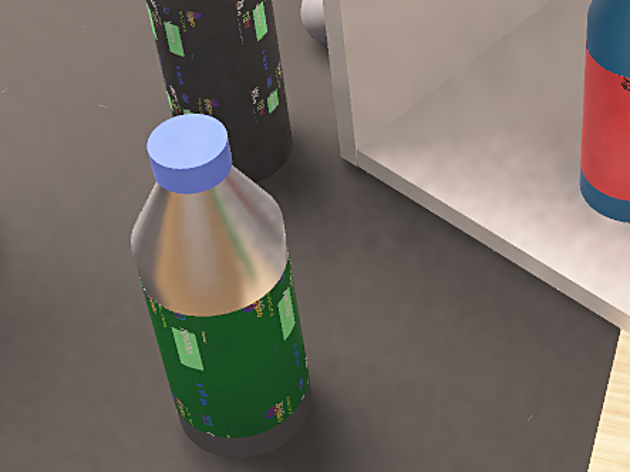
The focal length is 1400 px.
Q1. Farther one, the bottle @ (221, 295) or point (251, 118)?
A1. My answer is point (251, 118).

Q2. How do point (542, 258) and point (222, 319) compare, which is closer to the camera?
A2. Pretty sure it's point (222, 319).

Q3. Who's farther from the camera here, point (214, 273) or point (609, 347)?
A3. Point (609, 347) is deeper.

Q4. In this picture, how far from the camera is point (613, 110) (cm)?
A4. I'd say 62.4 centimetres.

Q5. I'm checking: point (125, 398) further than 100 centimetres from the camera? Reply YES or NO.
A5. NO

Q6. Q: distance between the bottle @ (221, 295) and point (214, 273) (cm)?
A6. It's about 1.0 centimetres.

Q7. how far is it point (222, 319) to point (125, 398)
(in cm)
A7. About 11.6 centimetres apart.

